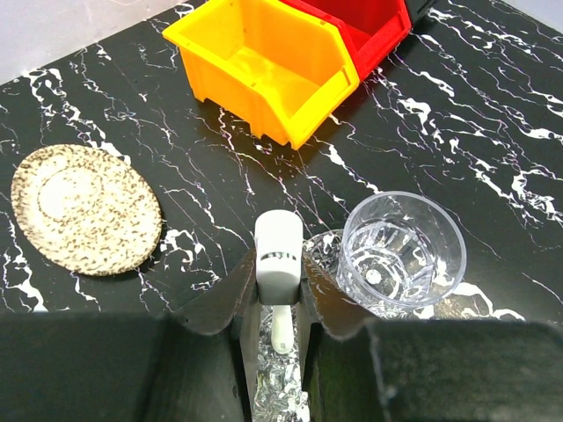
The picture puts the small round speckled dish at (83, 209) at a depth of 13.5 inches.
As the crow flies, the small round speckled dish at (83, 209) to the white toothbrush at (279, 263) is 12.5 inches.
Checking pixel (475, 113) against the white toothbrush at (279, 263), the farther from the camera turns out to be pixel (475, 113).
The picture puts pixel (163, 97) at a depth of 16.4 inches.
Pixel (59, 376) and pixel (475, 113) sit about 18.5 inches from each other.
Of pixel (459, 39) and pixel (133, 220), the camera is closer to pixel (133, 220).
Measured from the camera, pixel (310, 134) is 13.9 inches away.
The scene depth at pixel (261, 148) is 15.1 inches.
